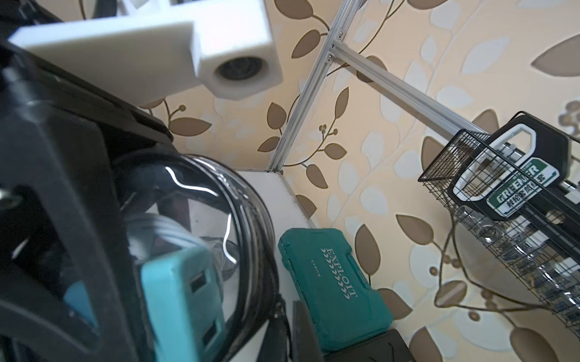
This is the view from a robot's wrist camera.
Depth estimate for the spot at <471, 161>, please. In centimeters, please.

33.9 centimeters

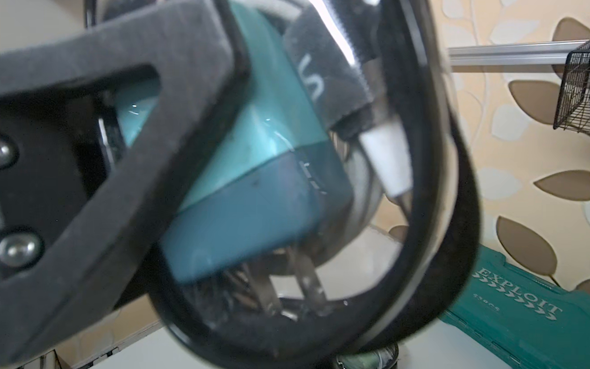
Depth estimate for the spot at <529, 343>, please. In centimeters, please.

45.4 centimeters

